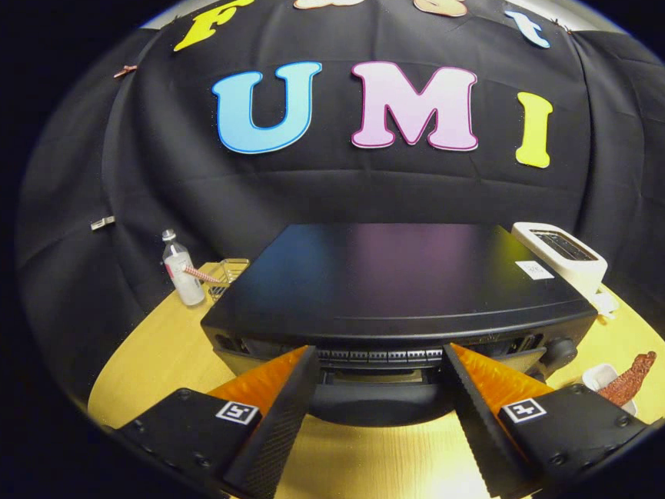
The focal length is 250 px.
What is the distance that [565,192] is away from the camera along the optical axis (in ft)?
1.87

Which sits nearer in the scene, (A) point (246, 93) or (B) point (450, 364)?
(B) point (450, 364)

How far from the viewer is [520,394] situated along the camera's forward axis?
6.3cm

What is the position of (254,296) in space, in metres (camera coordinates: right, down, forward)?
(-0.063, 0.042, 0.191)

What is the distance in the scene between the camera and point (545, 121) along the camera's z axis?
483mm

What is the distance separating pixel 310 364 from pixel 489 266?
18.0cm

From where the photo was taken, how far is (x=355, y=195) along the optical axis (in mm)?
668

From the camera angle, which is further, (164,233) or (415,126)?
(415,126)

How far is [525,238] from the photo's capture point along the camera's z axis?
1.128ft

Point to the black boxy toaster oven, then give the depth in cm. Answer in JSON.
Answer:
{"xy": [394, 287], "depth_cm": 18.6}

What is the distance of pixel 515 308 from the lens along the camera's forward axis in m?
0.14

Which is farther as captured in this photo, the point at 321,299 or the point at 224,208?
the point at 224,208

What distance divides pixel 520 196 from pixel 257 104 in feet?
2.76

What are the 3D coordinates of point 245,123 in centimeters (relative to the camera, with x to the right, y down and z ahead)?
(-26.1, -39.6, 59.4)

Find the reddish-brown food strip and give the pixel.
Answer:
(630, 380)

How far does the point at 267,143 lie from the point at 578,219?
111.7 centimetres

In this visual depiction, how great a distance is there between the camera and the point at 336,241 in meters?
0.28

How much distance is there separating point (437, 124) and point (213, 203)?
688mm

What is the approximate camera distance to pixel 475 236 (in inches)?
10.47
